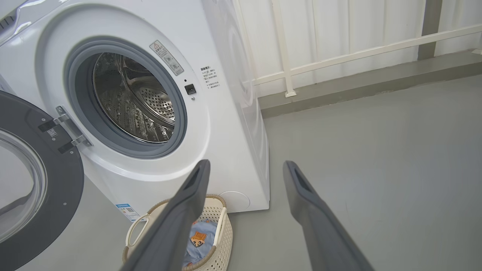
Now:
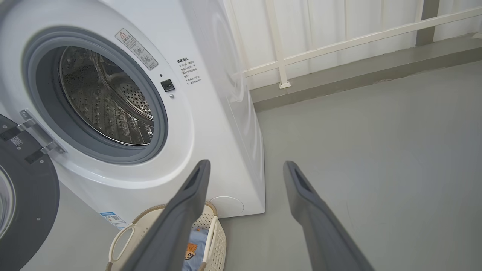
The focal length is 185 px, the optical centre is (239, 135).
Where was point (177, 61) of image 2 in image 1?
[201, 69]
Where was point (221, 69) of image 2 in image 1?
[235, 76]
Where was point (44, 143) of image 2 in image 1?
[74, 136]
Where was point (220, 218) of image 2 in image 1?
[227, 212]
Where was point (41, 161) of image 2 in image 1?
[71, 152]
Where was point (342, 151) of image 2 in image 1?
[344, 156]
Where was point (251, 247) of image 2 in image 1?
[255, 240]
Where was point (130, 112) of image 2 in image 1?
[147, 114]
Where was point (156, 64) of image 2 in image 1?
[182, 70]
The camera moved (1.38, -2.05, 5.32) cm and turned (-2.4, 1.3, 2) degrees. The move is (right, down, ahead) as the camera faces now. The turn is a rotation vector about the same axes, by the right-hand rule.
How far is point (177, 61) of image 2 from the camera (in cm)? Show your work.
Match in image 1: (201, 69)
Lens distortion: small
Without the rotation = (201, 69) rotated by (2.4, -1.3, -2) degrees = (193, 61)
Parallax in x = 193 - 177 = 16 px
Pixels from centre = 193 - 239 = -46 px
Depth = (focal length * move right - pixels from centre * move ahead) / parallax = (185 * 1.38 - (-46) * 5.32) / 16 = (255.3 - (-244.72)) / 16 = 500.02 / 16 = 31.3 cm
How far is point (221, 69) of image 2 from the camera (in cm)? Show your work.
Match in image 1: (235, 76)
Lens distortion: small
Without the rotation = (235, 76) rotated by (2.4, -1.3, -2) degrees = (228, 68)
Parallax in x = 228 - 221 = 7 px, too small to triangulate
Depth: about 39.5 cm
